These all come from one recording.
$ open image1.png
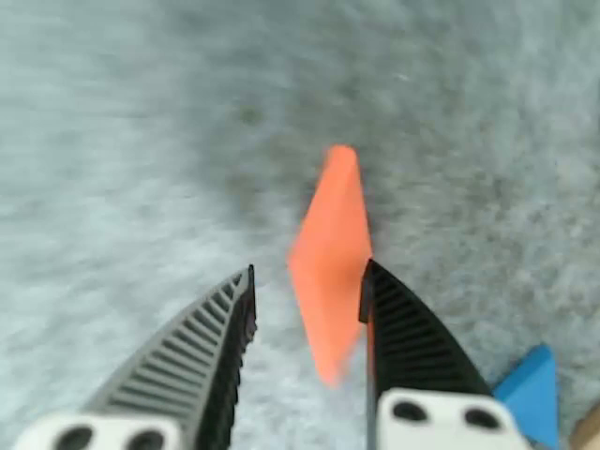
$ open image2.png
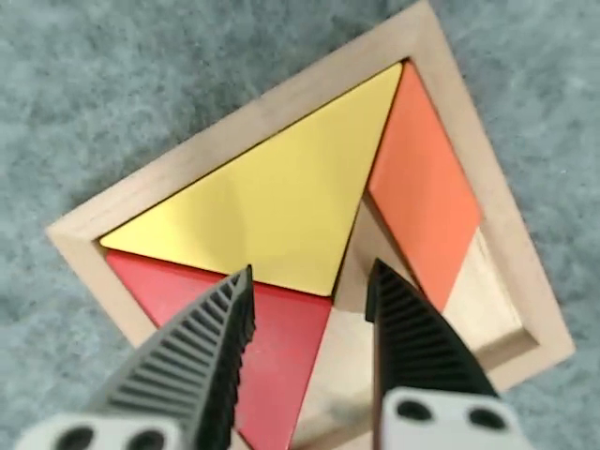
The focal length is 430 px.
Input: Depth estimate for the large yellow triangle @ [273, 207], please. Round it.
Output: 11 centimetres
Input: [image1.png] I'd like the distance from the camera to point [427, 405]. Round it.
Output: 7 centimetres
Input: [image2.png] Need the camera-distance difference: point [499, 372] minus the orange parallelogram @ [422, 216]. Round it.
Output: 2 centimetres
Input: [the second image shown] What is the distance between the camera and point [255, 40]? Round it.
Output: 11 centimetres
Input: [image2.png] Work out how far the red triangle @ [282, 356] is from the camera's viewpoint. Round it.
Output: 13 centimetres
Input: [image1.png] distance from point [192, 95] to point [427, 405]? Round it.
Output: 10 centimetres
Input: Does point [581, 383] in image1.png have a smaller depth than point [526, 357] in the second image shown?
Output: Nope
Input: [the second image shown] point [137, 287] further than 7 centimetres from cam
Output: Yep
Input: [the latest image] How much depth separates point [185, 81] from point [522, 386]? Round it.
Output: 4 centimetres
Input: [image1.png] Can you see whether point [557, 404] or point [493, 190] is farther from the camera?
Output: Point [557, 404]
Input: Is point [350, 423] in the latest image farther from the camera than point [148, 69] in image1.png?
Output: Yep
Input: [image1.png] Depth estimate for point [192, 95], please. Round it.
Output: 12 centimetres
